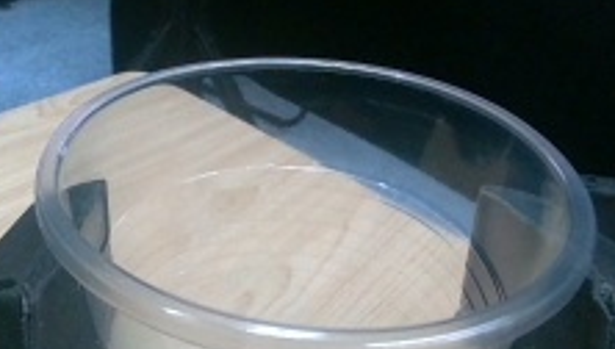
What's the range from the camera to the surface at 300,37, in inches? About 53.4 inches.
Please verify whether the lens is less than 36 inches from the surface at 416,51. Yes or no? No.
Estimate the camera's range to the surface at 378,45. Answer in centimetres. About 124.2 centimetres.
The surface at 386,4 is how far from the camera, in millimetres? About 1204 millimetres.
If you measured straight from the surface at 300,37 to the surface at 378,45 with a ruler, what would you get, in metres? About 0.198 metres.
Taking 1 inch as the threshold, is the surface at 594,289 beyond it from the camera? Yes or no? Yes.
